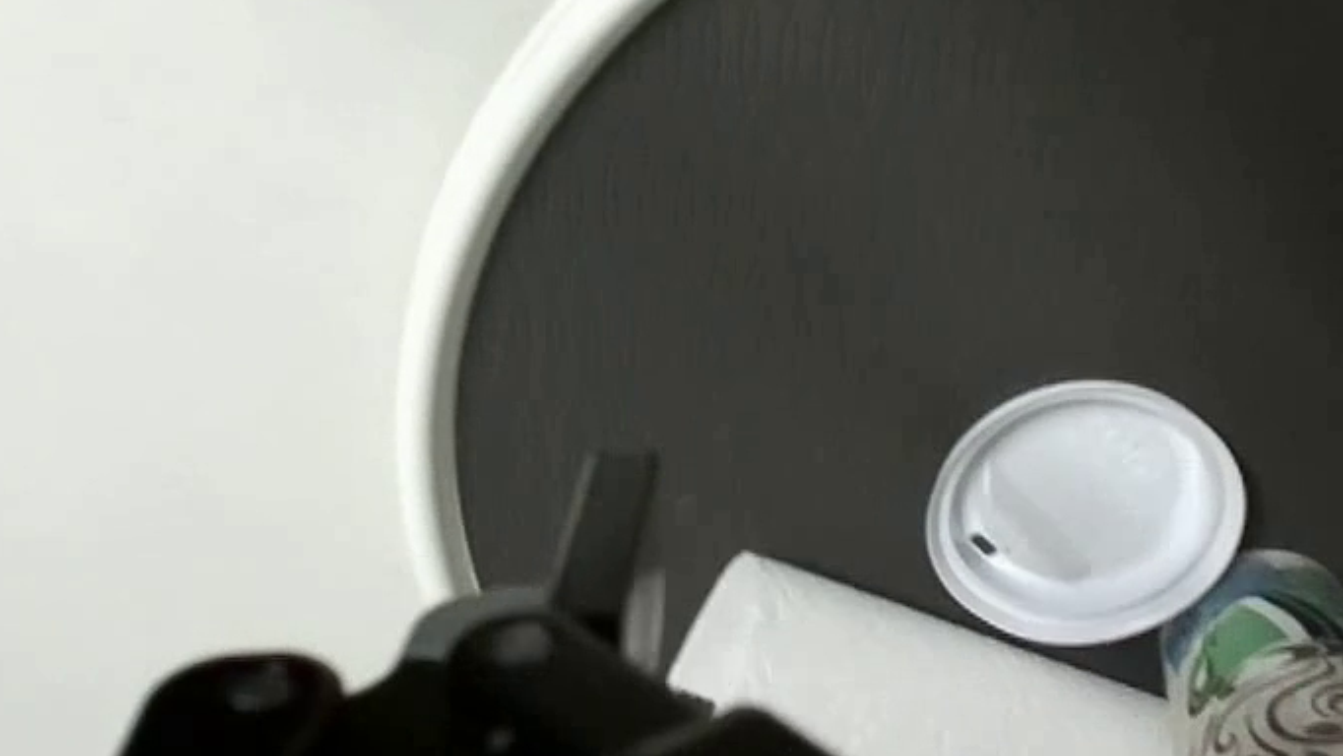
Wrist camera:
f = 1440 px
[request] For a grab at the centre of this view, which way would the grab be too far relative to the cup, left or right?
[reply] left
[request] To stack the lid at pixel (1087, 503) on top of the cup, which way across the picture must the lid be moved, left or right?
[reply] right
[request] If someone blew on the lid from the side facing the middle of the photo, which way would it drift in the image, right or left?
[reply] right
